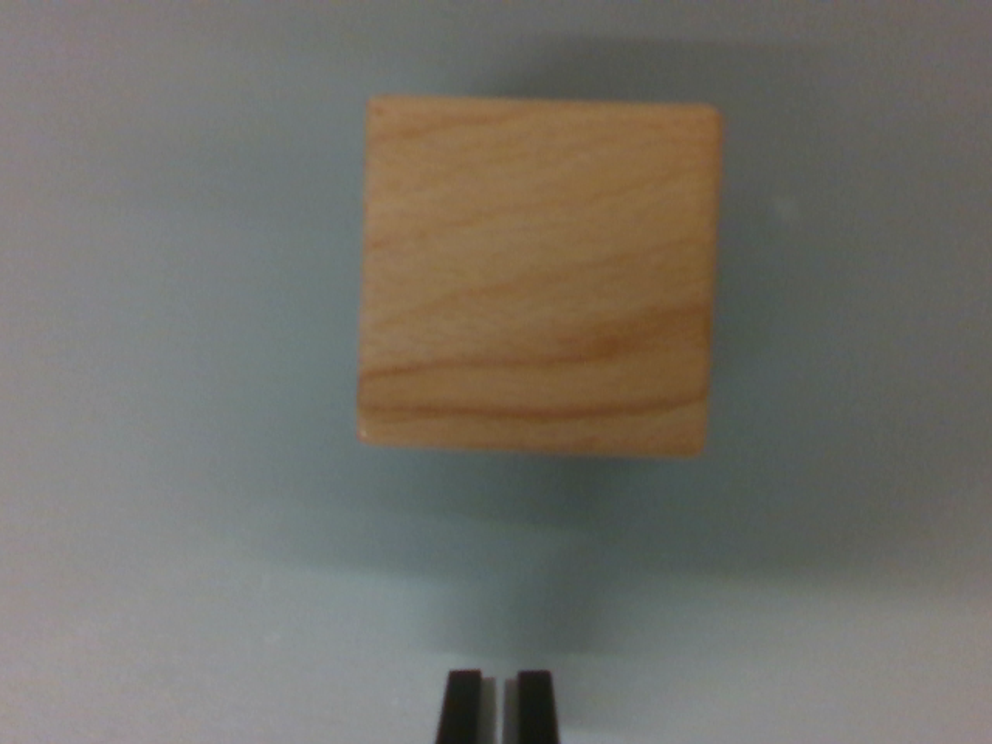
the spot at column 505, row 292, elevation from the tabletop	4.3 cm
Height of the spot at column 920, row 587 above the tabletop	0.0 cm
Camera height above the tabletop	16.0 cm
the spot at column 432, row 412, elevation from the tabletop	4.2 cm
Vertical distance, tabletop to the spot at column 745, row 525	0.0 cm
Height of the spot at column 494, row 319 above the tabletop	4.3 cm
